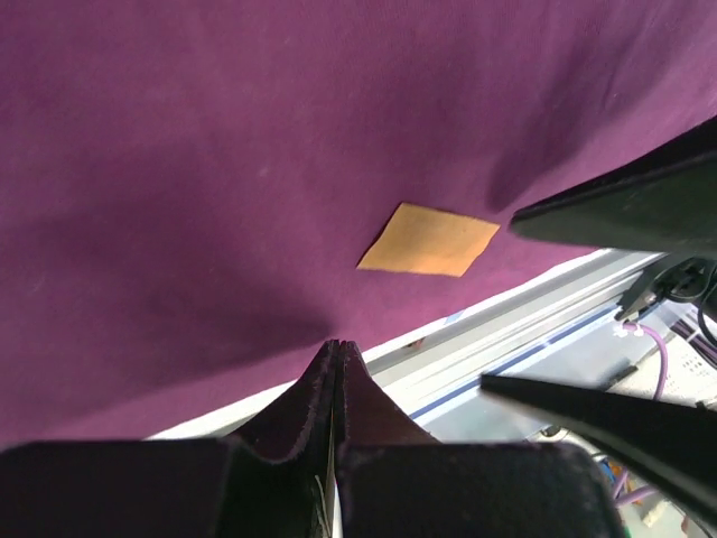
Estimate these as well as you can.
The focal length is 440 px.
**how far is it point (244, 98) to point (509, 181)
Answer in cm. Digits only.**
9.5

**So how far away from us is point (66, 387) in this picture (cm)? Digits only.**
10.7

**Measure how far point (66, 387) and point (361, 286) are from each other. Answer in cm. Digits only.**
8.4

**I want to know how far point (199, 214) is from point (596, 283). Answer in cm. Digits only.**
28.4

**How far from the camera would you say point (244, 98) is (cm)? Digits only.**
7.9

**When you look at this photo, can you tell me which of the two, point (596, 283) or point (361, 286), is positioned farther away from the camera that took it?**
point (596, 283)

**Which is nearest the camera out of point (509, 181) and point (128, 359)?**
point (128, 359)

